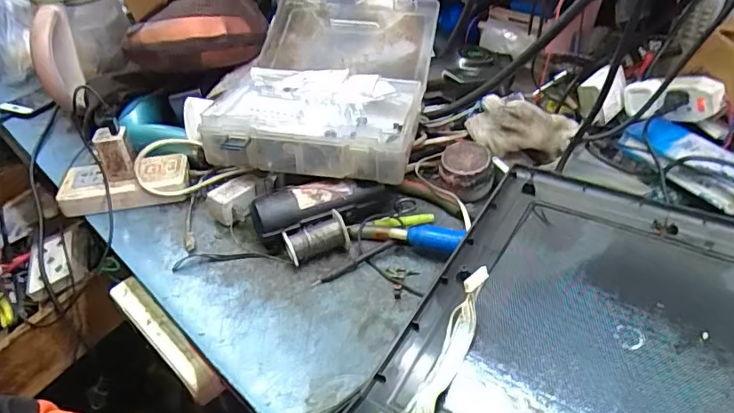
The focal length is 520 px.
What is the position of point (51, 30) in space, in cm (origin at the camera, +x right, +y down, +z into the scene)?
(-44.2, -24.6, 72.8)

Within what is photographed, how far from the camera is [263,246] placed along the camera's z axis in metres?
0.574

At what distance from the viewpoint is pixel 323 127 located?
0.553 m

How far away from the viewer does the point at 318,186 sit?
22.98 inches

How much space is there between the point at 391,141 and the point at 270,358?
24.6 centimetres

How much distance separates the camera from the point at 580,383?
14.59 inches

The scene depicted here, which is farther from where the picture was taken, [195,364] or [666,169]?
[666,169]

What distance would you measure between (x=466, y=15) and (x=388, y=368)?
23.51 inches

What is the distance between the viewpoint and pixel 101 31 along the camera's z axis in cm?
85.5

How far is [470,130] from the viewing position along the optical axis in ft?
2.196

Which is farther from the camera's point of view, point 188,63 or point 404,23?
point 404,23

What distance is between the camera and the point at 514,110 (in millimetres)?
637

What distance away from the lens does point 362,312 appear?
0.502 metres

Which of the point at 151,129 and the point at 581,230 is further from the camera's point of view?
the point at 151,129

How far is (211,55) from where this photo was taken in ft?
2.244

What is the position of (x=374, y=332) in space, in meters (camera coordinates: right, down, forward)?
(0.007, 0.117, 0.484)

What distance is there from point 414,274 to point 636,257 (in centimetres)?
20.7

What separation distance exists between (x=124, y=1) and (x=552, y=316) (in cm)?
84.6

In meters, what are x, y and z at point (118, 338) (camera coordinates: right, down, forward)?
(-0.338, 0.180, 0.706)

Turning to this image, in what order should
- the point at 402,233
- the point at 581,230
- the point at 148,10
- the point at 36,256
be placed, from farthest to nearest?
the point at 148,10
the point at 36,256
the point at 402,233
the point at 581,230

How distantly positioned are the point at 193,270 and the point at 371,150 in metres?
0.232

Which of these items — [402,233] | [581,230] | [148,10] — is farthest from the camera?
[148,10]

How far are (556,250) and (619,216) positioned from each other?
0.233 ft
